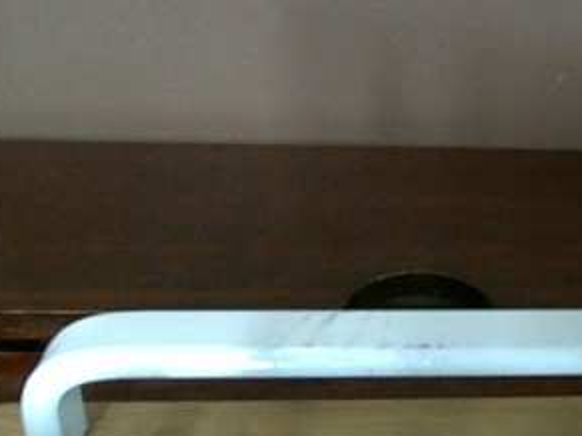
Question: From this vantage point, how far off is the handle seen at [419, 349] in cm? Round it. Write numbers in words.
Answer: Fifteen centimetres

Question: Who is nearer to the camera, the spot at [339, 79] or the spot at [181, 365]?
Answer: The spot at [181, 365]

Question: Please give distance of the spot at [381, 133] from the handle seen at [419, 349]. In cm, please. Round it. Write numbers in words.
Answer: Sixteen centimetres

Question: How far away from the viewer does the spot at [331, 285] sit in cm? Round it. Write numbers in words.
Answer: Twenty-one centimetres

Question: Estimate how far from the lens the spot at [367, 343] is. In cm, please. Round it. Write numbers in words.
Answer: Fifteen centimetres

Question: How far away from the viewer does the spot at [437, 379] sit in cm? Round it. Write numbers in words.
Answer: Eighteen centimetres

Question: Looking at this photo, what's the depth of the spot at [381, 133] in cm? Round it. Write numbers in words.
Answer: Twenty-nine centimetres

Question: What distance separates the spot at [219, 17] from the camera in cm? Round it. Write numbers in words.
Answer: Twenty-eight centimetres

